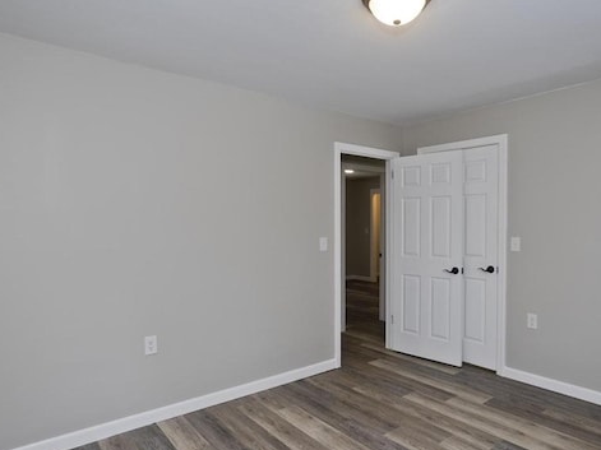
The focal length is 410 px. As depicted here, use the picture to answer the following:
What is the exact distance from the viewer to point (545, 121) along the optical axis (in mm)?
3154

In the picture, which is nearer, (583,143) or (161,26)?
(161,26)

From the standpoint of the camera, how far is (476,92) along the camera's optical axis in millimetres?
3159

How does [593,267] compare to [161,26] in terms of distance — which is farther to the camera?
[593,267]

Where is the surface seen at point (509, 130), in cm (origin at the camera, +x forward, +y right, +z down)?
(338, 179, -81)

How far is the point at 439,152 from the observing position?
390cm

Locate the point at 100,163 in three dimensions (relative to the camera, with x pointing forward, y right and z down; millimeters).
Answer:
(2645, -1239, -380)

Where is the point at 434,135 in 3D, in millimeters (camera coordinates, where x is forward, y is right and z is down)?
(4011, 1347, -894)

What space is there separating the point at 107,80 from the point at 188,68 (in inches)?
19.7

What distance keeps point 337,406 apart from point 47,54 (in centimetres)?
294

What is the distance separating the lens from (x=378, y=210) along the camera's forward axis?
30.6ft

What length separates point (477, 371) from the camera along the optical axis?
3542 mm

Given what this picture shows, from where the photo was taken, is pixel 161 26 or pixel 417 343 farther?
pixel 417 343

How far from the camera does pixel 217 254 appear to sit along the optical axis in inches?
122

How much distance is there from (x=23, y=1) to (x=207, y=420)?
8.54ft

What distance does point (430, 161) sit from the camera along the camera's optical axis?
3.85 metres

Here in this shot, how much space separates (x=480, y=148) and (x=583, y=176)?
87cm

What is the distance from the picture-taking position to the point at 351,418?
9.07ft

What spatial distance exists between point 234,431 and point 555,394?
2442 millimetres

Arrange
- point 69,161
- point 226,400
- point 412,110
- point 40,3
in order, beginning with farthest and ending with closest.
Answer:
point 412,110 → point 226,400 → point 69,161 → point 40,3

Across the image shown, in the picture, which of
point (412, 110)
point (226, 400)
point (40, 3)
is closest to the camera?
point (40, 3)

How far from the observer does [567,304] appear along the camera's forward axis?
9.96 ft

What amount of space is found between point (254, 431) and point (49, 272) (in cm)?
158
